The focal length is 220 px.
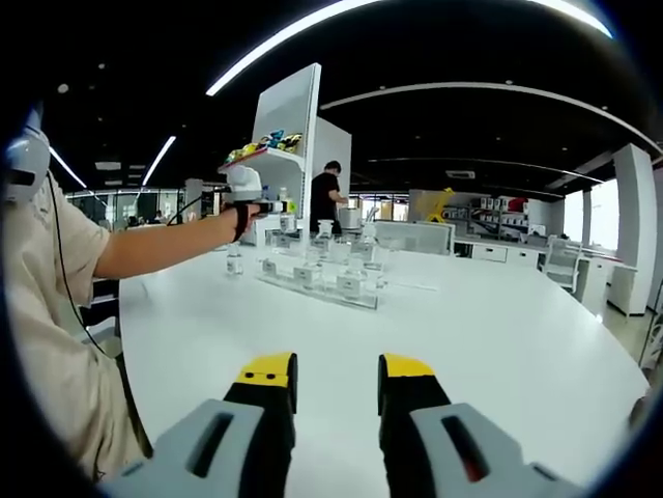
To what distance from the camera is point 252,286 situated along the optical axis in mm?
476

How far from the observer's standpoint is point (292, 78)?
1.304 meters

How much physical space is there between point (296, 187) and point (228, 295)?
1.026 meters

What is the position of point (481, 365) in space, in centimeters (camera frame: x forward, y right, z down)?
(20.2, 17.7, 14.5)

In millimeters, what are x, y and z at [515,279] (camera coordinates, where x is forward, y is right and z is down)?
(581, 618, 106)

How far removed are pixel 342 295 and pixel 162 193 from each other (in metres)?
7.270

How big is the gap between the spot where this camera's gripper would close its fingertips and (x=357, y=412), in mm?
94

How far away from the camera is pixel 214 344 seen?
23.5 cm

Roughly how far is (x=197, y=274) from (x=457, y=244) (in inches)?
99.55

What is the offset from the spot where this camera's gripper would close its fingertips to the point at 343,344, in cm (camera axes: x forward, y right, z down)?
(14.6, -0.7, 7.3)

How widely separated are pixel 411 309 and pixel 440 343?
0.125 meters

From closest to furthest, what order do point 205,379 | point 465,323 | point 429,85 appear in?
point 205,379 → point 465,323 → point 429,85

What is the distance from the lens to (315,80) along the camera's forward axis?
1.204m

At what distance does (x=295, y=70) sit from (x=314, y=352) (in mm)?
3043

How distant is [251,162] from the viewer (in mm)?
1217

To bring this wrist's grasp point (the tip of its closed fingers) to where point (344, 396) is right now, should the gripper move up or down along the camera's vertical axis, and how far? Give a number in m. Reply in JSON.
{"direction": "down", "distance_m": 0.087}

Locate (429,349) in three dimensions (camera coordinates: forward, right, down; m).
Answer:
(0.256, 0.121, 0.135)

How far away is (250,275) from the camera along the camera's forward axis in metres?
0.573

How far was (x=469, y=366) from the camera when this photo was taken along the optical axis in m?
0.206

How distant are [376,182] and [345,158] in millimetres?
2012

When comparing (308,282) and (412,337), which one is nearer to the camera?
(412,337)

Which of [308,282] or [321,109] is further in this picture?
[321,109]

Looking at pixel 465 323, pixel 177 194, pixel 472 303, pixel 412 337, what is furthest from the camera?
pixel 177 194

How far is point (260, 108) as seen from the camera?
1565 mm

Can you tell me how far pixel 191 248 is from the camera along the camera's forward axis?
33.7 centimetres

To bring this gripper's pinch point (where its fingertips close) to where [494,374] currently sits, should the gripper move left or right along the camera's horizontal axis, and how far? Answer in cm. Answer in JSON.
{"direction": "right", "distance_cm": 17.3}

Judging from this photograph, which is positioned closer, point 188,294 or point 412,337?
point 412,337
